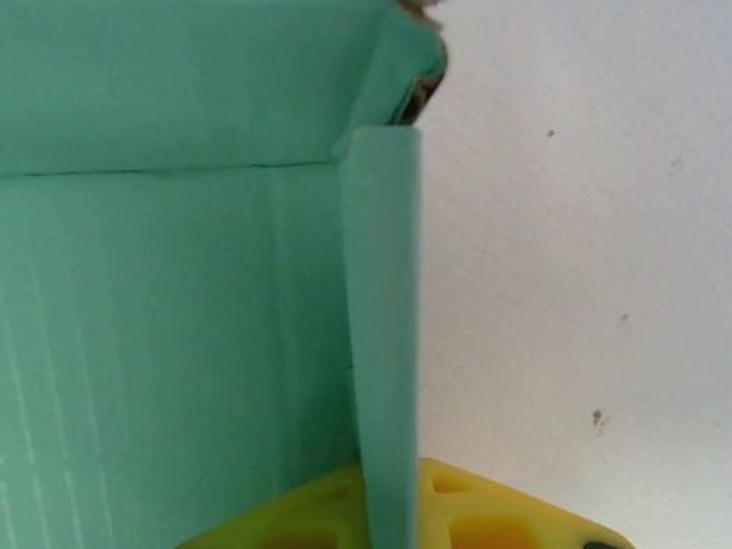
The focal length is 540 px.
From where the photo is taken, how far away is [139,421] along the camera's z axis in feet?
0.278

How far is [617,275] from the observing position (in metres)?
0.096

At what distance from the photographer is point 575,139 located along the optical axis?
9.0 cm

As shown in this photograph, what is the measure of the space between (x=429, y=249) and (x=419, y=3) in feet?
0.120

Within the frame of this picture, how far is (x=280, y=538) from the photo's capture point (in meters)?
0.070

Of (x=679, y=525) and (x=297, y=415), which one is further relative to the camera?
(x=679, y=525)

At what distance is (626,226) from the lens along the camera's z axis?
95mm

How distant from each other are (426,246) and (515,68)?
0.032 m

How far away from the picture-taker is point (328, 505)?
75 mm

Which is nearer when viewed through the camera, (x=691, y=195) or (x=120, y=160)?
(x=120, y=160)

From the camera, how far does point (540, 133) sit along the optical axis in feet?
0.290

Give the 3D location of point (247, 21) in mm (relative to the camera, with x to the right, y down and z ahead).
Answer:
(-15, -33, 70)

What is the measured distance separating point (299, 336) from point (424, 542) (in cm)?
3.7

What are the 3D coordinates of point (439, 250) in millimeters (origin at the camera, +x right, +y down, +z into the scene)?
(12, -4, 88)

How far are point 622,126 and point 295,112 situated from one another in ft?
0.186

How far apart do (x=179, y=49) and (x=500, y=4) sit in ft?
0.161

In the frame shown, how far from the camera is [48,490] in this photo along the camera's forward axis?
0.275ft

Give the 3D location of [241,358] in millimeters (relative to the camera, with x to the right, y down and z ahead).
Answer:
(-20, 14, 86)

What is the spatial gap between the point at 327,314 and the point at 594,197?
0.167 feet

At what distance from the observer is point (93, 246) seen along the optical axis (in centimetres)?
7.9
